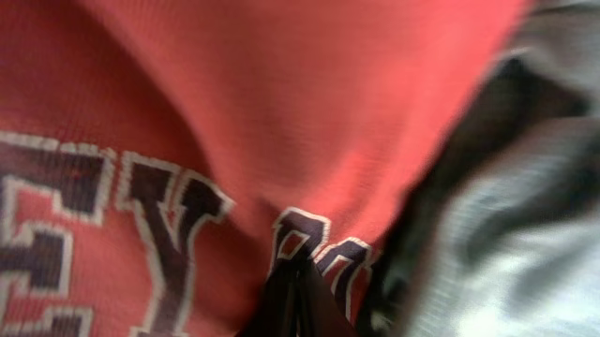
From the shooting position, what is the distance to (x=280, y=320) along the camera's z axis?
0.201 ft

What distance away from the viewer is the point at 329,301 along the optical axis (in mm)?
67

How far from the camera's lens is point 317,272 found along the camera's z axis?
8.2 centimetres

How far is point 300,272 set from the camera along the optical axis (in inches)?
3.38

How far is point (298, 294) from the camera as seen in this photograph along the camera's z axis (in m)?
0.074

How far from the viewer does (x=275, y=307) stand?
0.214 feet
